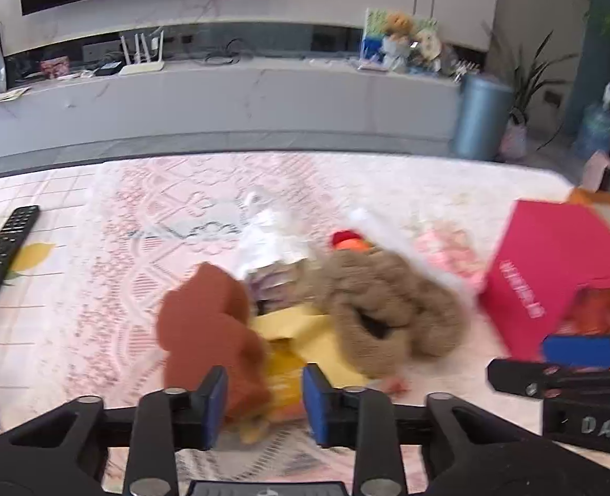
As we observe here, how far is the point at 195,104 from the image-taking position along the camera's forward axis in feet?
5.29

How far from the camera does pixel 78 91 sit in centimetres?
145.0

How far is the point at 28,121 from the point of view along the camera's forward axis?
1460 millimetres

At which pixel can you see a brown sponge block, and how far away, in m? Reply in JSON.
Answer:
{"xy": [207, 324], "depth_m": 0.268}

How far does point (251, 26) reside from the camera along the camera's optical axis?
5.453 feet

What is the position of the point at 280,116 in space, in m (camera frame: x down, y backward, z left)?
(-0.590, -1.710, 0.102)

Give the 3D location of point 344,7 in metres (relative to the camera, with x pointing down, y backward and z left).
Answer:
(-1.156, -1.639, -0.213)

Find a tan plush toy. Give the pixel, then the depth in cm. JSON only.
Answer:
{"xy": [387, 308], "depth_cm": 29.4}

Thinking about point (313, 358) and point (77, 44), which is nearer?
point (313, 358)

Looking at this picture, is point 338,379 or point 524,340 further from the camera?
point 524,340

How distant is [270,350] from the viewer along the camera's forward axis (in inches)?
11.01

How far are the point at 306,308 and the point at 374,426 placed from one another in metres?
0.23

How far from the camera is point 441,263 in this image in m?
0.37

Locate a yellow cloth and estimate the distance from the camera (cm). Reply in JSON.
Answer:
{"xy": [308, 337], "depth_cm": 28.9}

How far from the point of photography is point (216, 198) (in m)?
0.51

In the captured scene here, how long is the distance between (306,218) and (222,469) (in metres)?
0.32

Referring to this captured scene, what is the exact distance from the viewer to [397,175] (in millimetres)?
589

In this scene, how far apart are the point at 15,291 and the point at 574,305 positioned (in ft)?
1.79

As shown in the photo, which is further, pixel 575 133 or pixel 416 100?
pixel 575 133

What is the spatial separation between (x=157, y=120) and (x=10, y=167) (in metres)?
0.75
